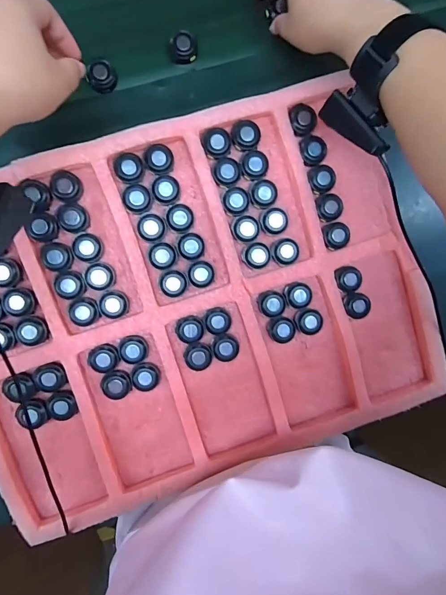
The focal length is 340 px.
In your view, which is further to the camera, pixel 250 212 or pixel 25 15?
pixel 250 212

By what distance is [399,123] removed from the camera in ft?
0.894

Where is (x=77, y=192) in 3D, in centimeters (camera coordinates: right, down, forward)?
(-14.4, -10.4, 34.1)

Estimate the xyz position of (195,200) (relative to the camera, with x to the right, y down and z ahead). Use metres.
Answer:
(-0.029, -0.102, 0.360)

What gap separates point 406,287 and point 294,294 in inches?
5.29

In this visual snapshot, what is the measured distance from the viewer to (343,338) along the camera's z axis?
37.8 centimetres

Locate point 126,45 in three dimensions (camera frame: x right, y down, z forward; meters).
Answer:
(-0.109, -0.284, 0.384)

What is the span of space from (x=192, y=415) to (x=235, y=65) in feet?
1.242

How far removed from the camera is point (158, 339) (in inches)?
14.06

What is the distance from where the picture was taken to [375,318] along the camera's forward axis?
388mm

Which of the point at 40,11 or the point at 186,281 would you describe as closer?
the point at 40,11

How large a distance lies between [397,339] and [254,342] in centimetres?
17.4

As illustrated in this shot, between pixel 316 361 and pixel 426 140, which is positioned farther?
pixel 316 361

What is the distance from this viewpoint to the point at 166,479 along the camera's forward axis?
1.206ft

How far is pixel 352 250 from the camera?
376 mm

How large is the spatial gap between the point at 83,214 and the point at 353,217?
0.289 metres

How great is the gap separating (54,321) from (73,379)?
0.062 meters

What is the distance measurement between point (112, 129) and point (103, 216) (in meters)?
0.088

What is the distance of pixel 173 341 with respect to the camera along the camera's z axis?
0.369 metres

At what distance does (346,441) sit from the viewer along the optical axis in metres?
0.501

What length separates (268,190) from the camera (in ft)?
1.161
